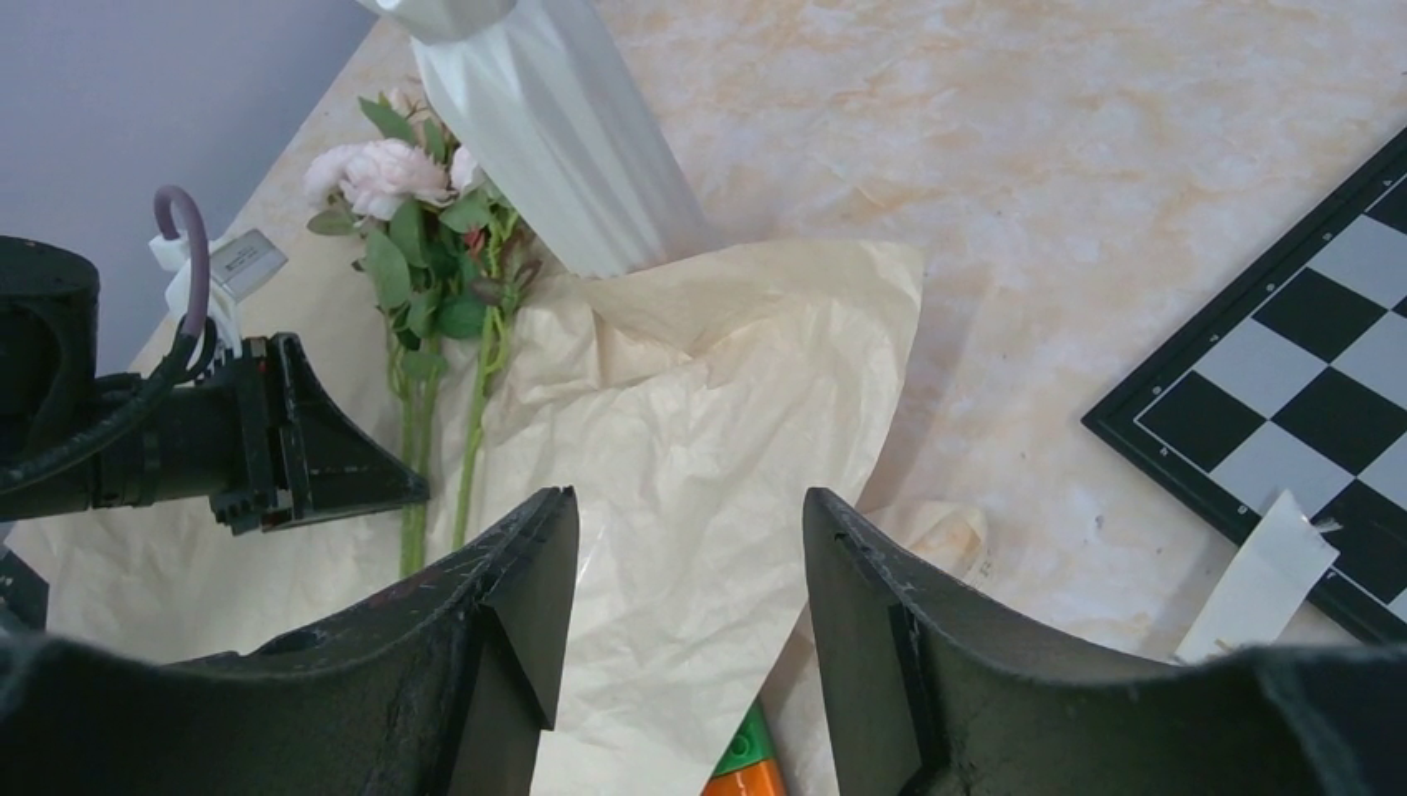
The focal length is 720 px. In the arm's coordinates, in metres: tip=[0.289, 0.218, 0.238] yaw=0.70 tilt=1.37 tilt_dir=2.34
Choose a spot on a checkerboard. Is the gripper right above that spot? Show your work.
Checkerboard: at (1258, 413)
Where the gripper would land: (842, 659)
Error right in the image ~ 0.189 m
Error up in the image ~ 0.086 m
Image right, in the arm's axes = (cos(yaw), sin(yaw)) = (cos(0.70), sin(0.70)) = (0.765, 0.644)
Image up, in the arm's axes = (-sin(yaw), cos(yaw)) = (-0.644, 0.765)
Move = error right * image right + error up * image up = 0.189 * (0.765, 0.644) + 0.086 * (-0.644, 0.765) = (0.089, 0.188) m
New position = tip + move = (0.289, 0.218) + (0.089, 0.188) = (0.378, 0.406) m
Distance to move = sqrt(0.089**2 + 0.188**2) = 0.208 m
Lined up (within 0.02 m)? 0.208 >= 0.02, so no
